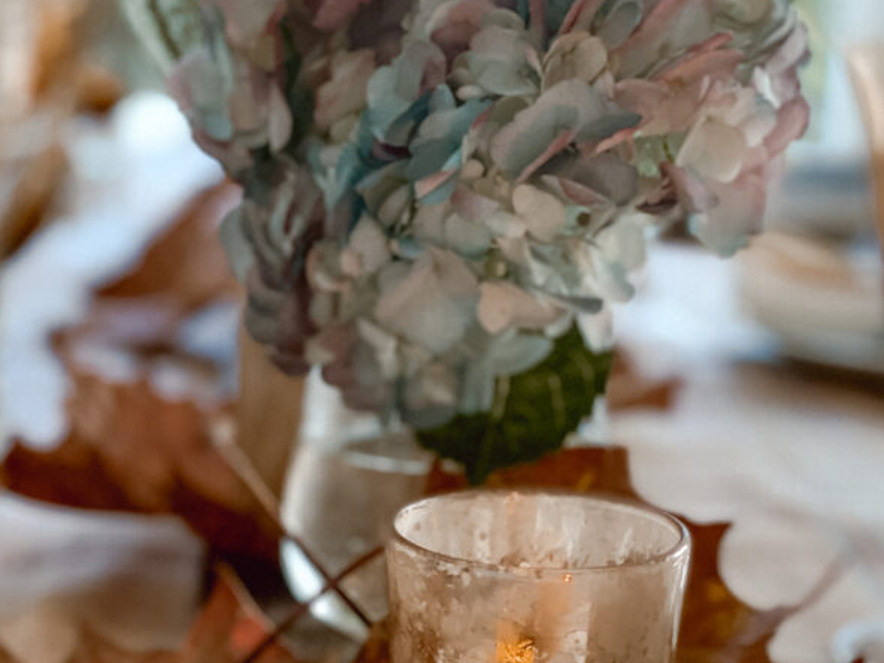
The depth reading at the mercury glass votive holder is 592 mm.
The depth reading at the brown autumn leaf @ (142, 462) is 877 mm.
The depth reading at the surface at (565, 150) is 657 mm.
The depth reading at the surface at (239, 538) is 864 mm.
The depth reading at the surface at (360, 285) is 699 mm.
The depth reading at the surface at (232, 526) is 861 mm.
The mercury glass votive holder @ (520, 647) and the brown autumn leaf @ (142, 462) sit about 307 mm from each other.
